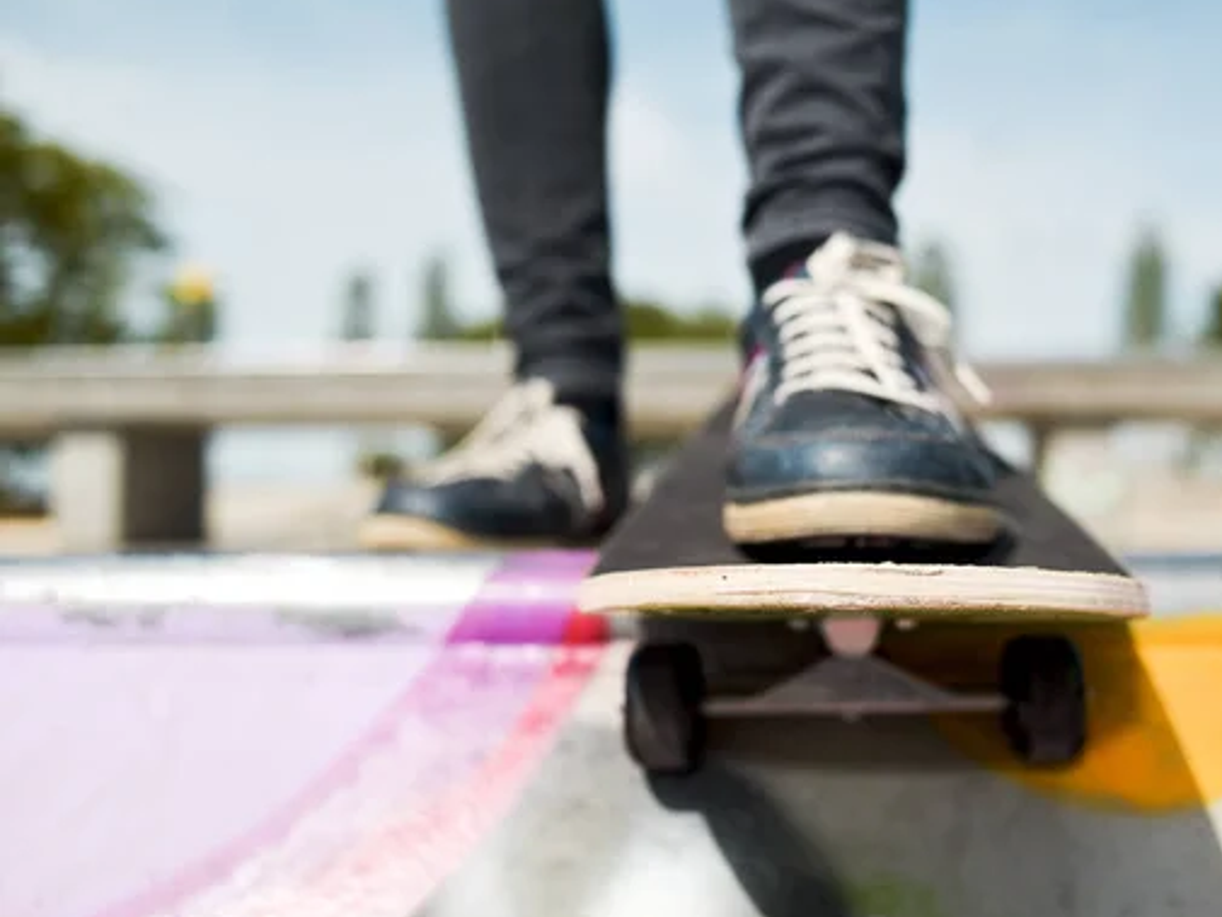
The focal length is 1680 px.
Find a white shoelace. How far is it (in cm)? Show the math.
Location: (860, 330)
Edge pixels: (768, 289), (990, 395)
Apparent size = √((990 - 768)² + (395 - 289)²) = 246 px
Physical size ≈ 10.7 cm
Distance from the camera = focal length × physical size / apparent size = 1680 × 10.7 / 246 = 73.1 cm
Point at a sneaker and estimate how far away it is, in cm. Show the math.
Location: (855, 414)
Edge pixels: (823, 245), (882, 543)
Apparent size = √((882 - 823)² + (543 - 245)²) = 304 px
Physical size ≈ 12.3 cm
Distance from the camera = focal length × physical size / apparent size = 1680 × 12.3 / 304 = 68.0 cm
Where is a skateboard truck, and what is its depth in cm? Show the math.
Location: (852, 695)
Edge pixels: (625, 700), (1080, 690)
Apparent size = √((1080 - 625)² + (700 - 690)²) = 455 px
Physical size ≈ 17.6 cm
Distance from the camera = focal length × physical size / apparent size = 1680 × 17.6 / 455 = 65.0 cm
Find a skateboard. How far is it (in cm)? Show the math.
Location: (840, 618)
Edge pixels: (579, 603), (1145, 613)
Apparent size = √((1145 - 579)² + (613 - 603)²) = 566 px
Physical size ≈ 21.8 cm
Distance from the camera = focal length × physical size / apparent size = 1680 × 21.8 / 566 = 64.7 cm
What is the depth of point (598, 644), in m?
0.712
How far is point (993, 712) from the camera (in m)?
0.670
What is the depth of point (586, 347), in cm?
96.2
